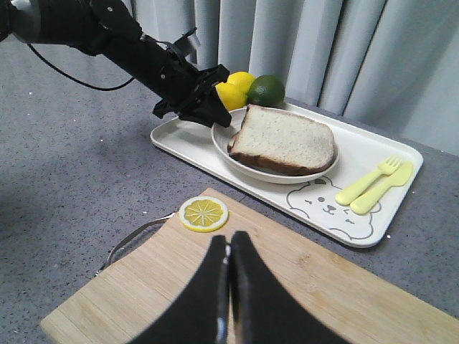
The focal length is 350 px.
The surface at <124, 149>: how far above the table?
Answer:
Around 0.0 cm.
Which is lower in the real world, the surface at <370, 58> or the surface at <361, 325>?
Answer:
The surface at <361, 325>.
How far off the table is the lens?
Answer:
Around 31.6 cm.
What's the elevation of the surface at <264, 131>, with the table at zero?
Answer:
Around 5.3 cm.
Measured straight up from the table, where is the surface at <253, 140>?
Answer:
Around 4.8 cm.
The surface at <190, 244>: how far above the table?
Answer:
Around 1.8 cm.
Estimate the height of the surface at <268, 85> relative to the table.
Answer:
Around 6.3 cm.
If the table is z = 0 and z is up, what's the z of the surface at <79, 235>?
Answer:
Around 0.0 cm.
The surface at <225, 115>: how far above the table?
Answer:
Around 5.9 cm.
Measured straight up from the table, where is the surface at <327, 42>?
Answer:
Around 12.6 cm.
